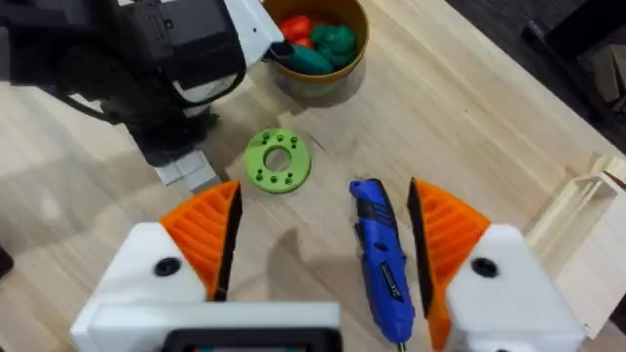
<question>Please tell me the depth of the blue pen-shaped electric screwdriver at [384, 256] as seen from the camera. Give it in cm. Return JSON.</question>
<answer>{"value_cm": 43.7}</answer>
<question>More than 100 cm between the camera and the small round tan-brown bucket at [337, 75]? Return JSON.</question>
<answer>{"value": false}</answer>
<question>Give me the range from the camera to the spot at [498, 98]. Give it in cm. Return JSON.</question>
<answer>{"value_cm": 54.3}</answer>
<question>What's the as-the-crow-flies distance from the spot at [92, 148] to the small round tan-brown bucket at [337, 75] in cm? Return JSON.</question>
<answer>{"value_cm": 34.4}</answer>
